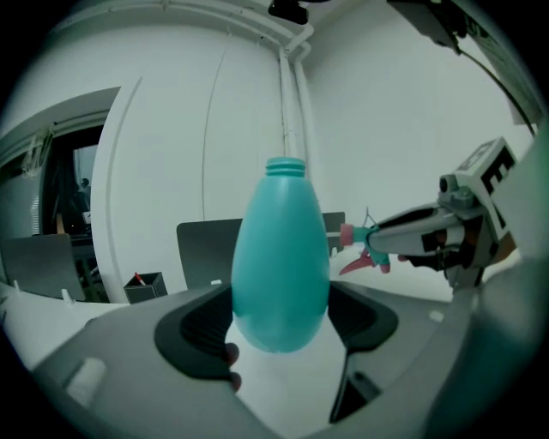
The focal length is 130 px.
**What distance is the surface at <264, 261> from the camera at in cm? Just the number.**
8.5

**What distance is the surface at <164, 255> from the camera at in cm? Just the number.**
45.6

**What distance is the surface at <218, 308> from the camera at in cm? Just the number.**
8.3

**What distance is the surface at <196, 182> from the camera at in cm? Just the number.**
52.9

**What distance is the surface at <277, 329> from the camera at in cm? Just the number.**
8.0

